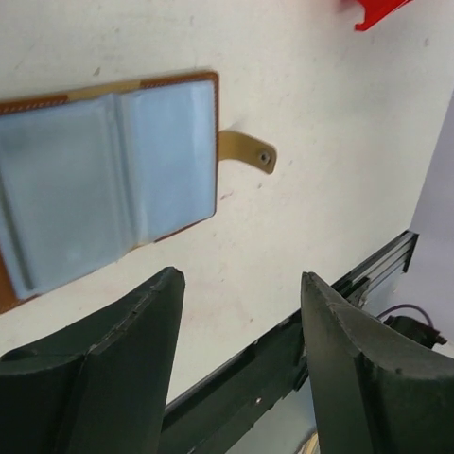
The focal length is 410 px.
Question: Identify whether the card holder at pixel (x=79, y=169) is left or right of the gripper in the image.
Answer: Left, I think.

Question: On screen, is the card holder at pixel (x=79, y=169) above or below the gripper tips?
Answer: In the 2D image, the card holder at pixel (x=79, y=169) is above the gripper tips.

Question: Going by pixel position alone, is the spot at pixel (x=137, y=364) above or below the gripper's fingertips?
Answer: In the photo, the spot at pixel (x=137, y=364) is below the gripper's fingertips.

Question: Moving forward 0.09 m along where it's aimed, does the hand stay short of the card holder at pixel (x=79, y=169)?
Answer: no

